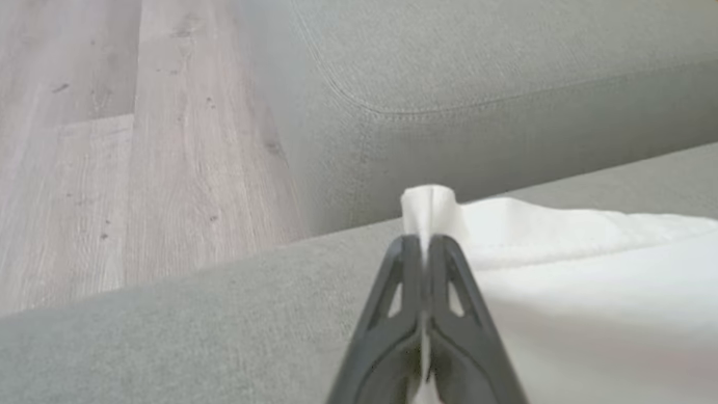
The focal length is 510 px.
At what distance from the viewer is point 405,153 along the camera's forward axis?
0.463 m

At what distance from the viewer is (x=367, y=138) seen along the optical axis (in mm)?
469

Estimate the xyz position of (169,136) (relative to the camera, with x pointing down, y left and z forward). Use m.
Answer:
(-0.123, 0.351, 1.002)

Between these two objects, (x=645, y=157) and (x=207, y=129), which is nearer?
(x=645, y=157)

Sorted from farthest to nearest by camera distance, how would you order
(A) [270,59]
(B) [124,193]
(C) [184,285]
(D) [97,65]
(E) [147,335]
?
1. (D) [97,65]
2. (B) [124,193]
3. (A) [270,59]
4. (C) [184,285]
5. (E) [147,335]

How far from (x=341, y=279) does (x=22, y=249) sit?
0.722 metres

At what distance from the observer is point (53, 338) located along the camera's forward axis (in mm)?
274

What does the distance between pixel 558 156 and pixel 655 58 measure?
0.155 metres

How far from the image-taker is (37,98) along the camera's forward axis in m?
1.111

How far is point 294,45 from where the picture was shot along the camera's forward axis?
58.3cm

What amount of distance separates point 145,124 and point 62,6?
0.660 meters

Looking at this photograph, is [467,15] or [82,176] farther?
[82,176]

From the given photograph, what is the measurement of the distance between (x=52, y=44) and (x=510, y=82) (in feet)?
3.989

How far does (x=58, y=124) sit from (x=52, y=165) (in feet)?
0.438

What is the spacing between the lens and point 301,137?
0.563m

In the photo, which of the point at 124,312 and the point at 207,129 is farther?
the point at 207,129

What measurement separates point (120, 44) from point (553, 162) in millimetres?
1138

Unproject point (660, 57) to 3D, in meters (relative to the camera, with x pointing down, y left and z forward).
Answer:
(-0.155, -0.319, 0.505)

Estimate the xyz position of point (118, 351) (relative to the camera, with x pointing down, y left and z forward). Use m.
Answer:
(0.073, 0.116, 0.259)

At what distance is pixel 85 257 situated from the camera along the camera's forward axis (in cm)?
79.7

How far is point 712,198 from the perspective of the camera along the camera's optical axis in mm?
302

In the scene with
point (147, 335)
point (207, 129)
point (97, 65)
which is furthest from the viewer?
point (97, 65)

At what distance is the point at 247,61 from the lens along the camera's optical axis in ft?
3.926
